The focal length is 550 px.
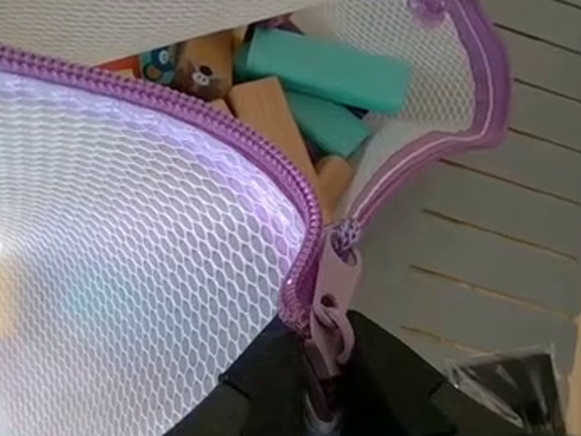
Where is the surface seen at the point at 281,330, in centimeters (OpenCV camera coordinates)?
(-0.2, 1.9, 9.4)

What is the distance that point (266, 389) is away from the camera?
0.231ft

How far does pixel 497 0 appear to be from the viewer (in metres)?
0.36

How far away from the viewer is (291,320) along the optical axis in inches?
3.81

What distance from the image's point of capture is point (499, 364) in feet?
0.96

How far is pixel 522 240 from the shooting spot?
12.42 inches

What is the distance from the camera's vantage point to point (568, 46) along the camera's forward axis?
1.171ft

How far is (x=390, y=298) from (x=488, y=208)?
0.261 feet

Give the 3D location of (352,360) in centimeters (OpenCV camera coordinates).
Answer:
(0.9, 2.2, 8.4)

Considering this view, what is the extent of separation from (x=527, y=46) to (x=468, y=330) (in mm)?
182

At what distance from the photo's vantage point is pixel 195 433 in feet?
0.19

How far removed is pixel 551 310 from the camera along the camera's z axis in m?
0.31

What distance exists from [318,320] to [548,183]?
0.900 ft

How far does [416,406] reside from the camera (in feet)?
0.22

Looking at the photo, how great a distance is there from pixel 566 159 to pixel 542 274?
7.3 centimetres

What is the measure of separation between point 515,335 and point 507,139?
114 millimetres

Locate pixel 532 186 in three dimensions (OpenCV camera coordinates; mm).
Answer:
(139, -18, 326)

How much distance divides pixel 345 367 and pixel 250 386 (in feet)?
0.06
